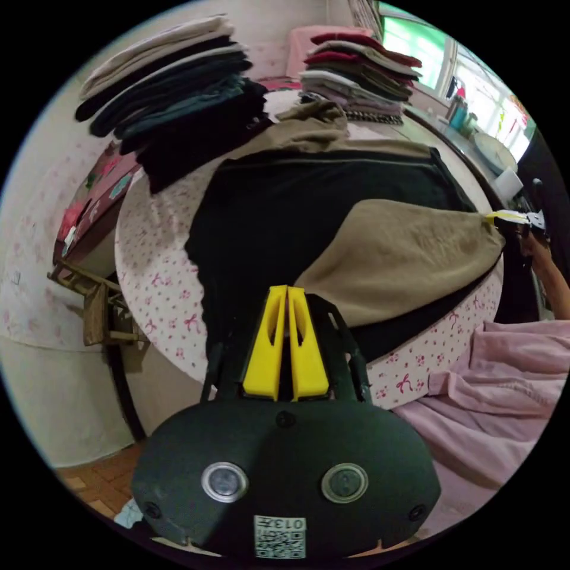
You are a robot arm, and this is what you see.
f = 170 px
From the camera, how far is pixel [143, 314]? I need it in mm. Its depth is about 252 mm.
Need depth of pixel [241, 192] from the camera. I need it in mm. 285 mm or so.
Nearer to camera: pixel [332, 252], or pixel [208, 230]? It looks like pixel [332, 252] is nearer.
